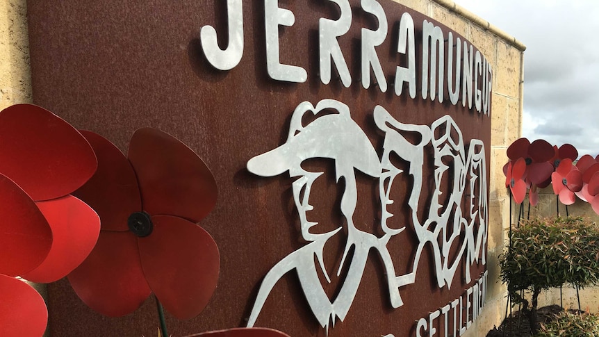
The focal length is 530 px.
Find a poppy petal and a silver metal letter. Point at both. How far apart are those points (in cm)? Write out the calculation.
Poppy petal: pixel (181, 265), depth ≈ 96.3 cm
Silver metal letter: pixel (409, 54), depth ≈ 194.4 cm
Offset across the image ≈ 86.4 cm
Depth offset = 194.4 − 96.3 = 98.1 cm
Total distance = √(offset across the image² + depth offset²) = √(86.4² + 98.1²) = 130.7 cm
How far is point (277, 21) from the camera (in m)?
1.506
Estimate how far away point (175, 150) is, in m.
0.946
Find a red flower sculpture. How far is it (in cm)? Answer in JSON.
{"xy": [149, 227], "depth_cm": 98.6}
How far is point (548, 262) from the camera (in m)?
2.898
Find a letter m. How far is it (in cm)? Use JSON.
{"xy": [432, 60], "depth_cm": 207.5}
